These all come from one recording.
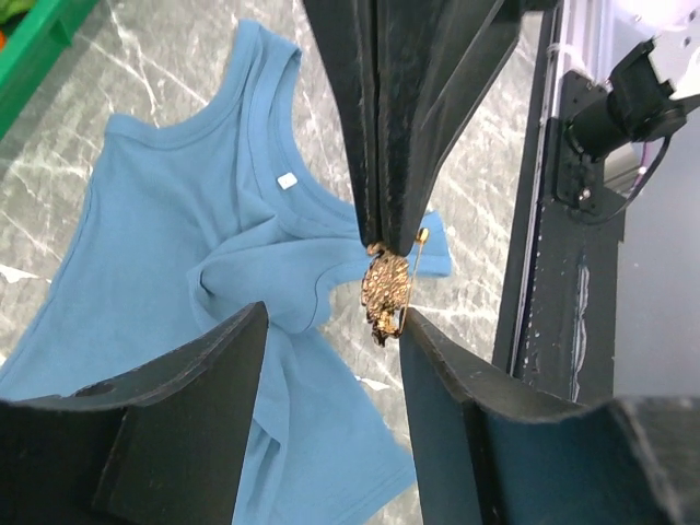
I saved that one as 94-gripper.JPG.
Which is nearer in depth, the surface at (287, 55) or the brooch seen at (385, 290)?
brooch seen at (385, 290)
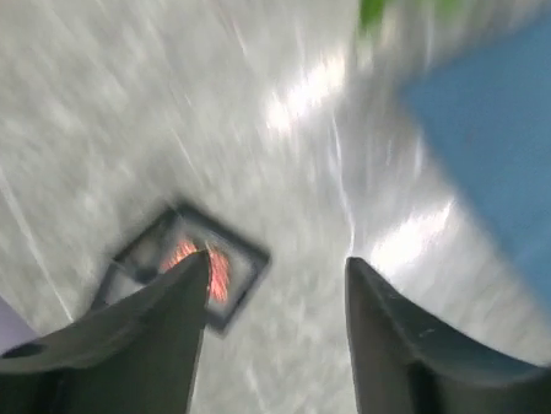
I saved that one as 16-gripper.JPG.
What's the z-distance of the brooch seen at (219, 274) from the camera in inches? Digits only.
12.5
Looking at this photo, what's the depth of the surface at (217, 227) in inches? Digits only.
12.0
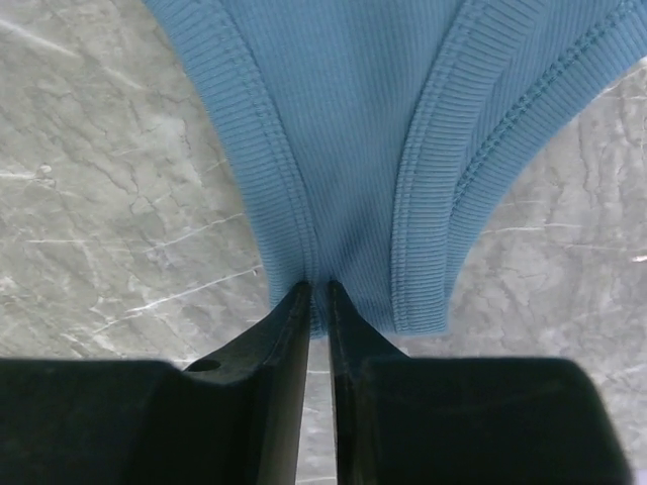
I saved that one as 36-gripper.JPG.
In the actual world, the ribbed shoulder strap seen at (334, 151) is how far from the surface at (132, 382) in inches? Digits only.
3.8
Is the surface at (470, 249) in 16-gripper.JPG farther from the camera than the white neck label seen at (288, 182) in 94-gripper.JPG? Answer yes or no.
no
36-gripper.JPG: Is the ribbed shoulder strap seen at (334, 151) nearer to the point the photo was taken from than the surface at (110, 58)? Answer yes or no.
no
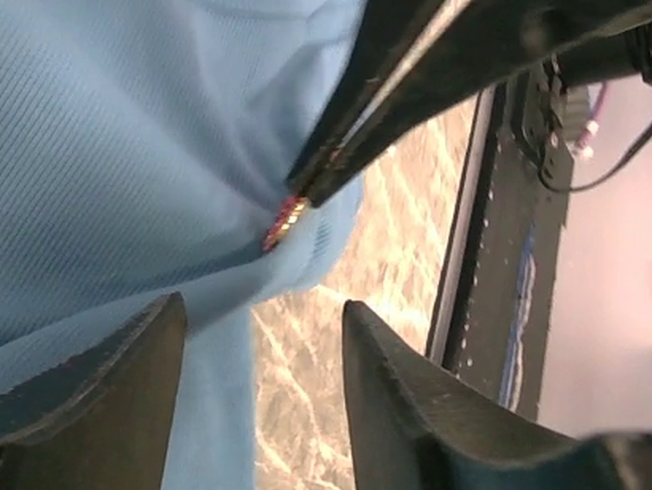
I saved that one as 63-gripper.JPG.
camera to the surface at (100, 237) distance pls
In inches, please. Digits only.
6.7
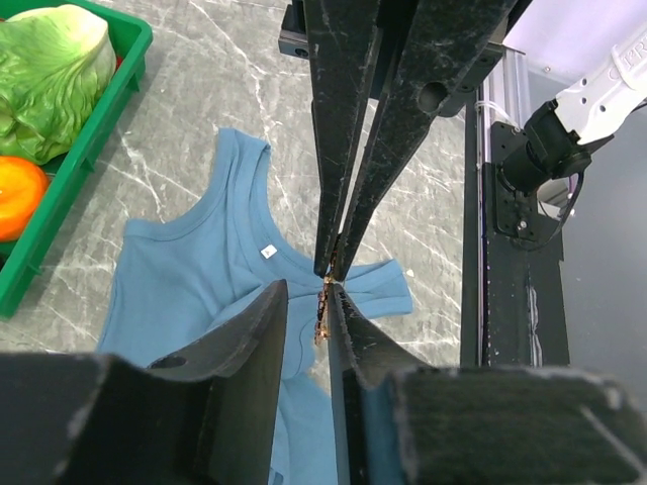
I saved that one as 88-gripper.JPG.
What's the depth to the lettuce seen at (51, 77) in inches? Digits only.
14.4
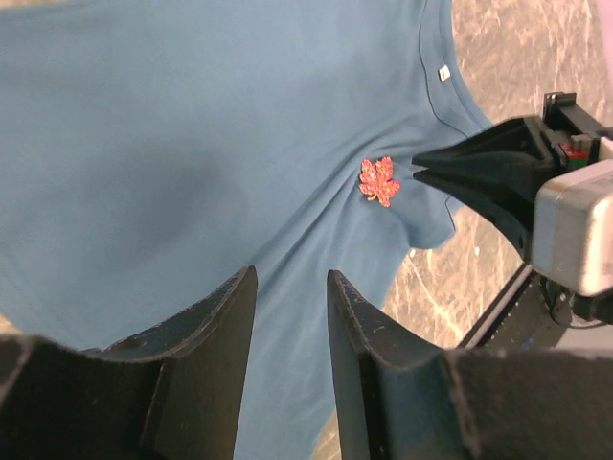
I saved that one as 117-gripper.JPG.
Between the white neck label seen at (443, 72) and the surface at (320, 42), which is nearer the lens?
surface at (320, 42)
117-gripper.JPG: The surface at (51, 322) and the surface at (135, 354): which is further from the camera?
surface at (51, 322)
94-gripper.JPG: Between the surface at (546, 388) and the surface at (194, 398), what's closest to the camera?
surface at (194, 398)
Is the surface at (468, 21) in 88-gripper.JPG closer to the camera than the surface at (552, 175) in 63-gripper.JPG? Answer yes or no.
yes
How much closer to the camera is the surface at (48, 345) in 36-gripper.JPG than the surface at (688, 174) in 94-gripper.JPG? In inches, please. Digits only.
17.6
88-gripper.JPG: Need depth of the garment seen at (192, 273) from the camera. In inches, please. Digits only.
16.3
